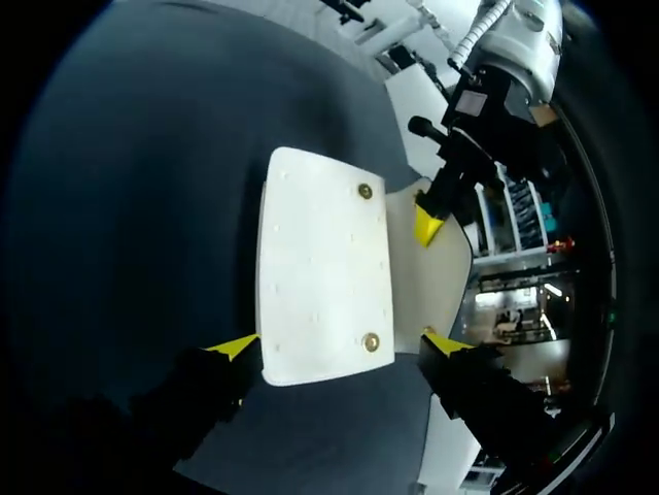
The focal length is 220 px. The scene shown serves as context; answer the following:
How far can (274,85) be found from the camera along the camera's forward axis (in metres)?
0.241

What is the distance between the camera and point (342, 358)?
167 millimetres

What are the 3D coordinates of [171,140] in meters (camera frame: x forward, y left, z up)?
(0.143, 0.165, 0.113)

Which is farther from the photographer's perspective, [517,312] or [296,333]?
[517,312]

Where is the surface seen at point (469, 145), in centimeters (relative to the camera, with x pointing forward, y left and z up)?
(13.7, -10.4, 8.9)

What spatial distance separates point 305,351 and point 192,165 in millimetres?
196

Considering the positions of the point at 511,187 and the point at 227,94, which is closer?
the point at 227,94

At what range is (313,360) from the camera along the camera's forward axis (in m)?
0.154

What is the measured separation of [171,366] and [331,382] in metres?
0.184

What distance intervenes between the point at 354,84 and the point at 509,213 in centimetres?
253.6

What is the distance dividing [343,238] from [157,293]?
170 mm

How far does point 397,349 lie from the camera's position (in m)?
0.223

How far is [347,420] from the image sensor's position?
0.795 feet

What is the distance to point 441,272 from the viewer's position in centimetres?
19.1

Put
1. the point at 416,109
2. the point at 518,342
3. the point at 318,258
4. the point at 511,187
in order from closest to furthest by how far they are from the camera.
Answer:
the point at 318,258, the point at 416,109, the point at 511,187, the point at 518,342

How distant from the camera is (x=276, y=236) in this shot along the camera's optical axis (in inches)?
6.26

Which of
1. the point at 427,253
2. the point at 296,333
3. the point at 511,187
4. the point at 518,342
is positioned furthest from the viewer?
the point at 518,342

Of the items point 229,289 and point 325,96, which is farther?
point 325,96

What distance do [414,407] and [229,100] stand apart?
0.621 metres

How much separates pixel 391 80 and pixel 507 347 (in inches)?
162.86

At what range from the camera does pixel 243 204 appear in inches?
7.79

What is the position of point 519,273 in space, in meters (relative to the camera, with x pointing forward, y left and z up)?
(1.950, -2.130, -0.211)

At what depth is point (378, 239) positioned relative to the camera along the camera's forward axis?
0.214 m
